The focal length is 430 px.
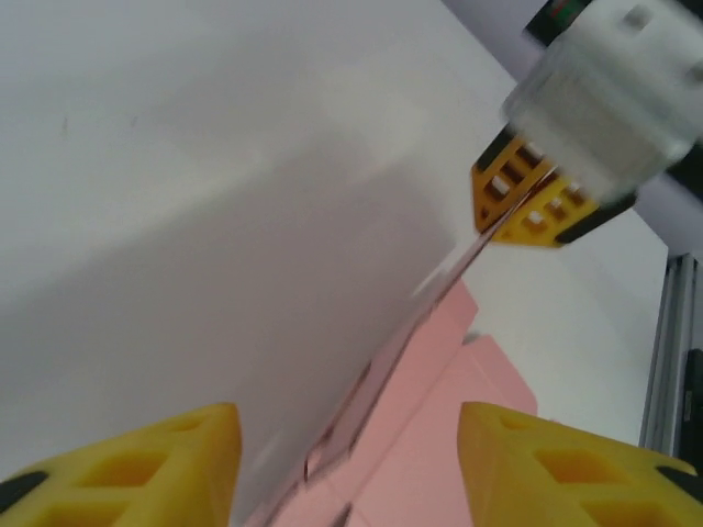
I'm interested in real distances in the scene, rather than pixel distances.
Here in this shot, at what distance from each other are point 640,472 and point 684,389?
0.509 m

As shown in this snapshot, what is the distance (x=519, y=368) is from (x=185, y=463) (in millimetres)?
336

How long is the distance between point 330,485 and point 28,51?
0.327 metres

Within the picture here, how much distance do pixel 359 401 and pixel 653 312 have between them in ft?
1.384

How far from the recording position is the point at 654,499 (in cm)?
5.6

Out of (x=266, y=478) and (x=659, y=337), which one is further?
(x=659, y=337)

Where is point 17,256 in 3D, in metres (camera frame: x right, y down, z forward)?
(-0.169, -0.004, 0.217)

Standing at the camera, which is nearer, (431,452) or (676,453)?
(431,452)

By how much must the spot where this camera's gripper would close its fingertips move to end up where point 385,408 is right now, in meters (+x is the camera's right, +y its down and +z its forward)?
(0.022, 0.058, 0.181)

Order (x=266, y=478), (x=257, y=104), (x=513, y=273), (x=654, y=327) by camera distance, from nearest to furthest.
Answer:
(x=266, y=478), (x=257, y=104), (x=513, y=273), (x=654, y=327)

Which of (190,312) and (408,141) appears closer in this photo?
(190,312)

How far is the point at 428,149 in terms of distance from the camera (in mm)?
437

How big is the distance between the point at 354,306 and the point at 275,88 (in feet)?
0.671

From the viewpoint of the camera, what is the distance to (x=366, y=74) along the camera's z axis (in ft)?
1.469

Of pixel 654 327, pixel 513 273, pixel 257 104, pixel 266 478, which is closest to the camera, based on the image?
pixel 266 478

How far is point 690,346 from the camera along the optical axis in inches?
19.56

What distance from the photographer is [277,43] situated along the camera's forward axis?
400 mm

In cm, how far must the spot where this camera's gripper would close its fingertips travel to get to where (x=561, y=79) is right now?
9.5

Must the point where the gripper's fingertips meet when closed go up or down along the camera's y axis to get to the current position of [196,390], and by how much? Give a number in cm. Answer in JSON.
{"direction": "down", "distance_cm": 3.3}

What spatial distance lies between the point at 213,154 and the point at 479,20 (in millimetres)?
519

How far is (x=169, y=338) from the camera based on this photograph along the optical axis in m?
0.234

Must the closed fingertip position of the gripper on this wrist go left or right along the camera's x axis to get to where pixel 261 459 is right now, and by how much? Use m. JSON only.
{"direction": "left", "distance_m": 0.047}

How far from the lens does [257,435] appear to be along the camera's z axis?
0.233m

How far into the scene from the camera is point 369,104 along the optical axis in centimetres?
42.5

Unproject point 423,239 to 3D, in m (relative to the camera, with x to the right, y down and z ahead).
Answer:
(0.065, -0.020, 0.370)

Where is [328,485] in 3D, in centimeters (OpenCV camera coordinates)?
(-1.0, 12.3, 23.7)

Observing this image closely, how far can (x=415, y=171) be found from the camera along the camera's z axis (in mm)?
410
